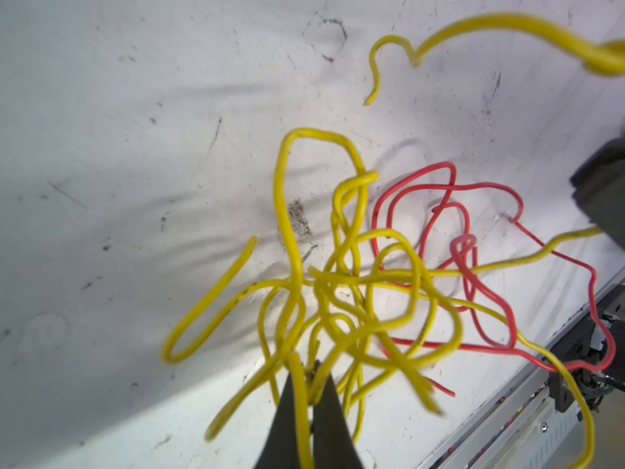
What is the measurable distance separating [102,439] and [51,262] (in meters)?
0.067

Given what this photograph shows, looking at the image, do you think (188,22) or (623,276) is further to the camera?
(623,276)

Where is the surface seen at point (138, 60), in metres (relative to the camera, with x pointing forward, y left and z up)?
(0.095, 0.064, 0.059)

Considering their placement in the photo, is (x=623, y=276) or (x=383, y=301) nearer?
(x=383, y=301)

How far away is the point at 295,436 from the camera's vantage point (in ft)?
0.210

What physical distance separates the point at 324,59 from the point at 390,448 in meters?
0.223

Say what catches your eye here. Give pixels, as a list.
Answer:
- yellow strand [298,389]

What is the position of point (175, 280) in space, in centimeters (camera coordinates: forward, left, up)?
(10.8, 5.6, -1.8)

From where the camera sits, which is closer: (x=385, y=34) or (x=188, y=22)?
(x=188, y=22)

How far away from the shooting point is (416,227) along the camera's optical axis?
6.65 inches

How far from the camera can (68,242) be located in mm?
91

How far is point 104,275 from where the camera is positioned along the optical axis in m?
0.097

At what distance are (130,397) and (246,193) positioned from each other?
0.293 feet

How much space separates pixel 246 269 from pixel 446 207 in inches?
5.47

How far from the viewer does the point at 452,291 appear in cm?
19.3

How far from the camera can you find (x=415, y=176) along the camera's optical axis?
0.539 ft

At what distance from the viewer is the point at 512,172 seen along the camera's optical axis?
215mm

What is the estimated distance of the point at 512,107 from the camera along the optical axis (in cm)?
20.7
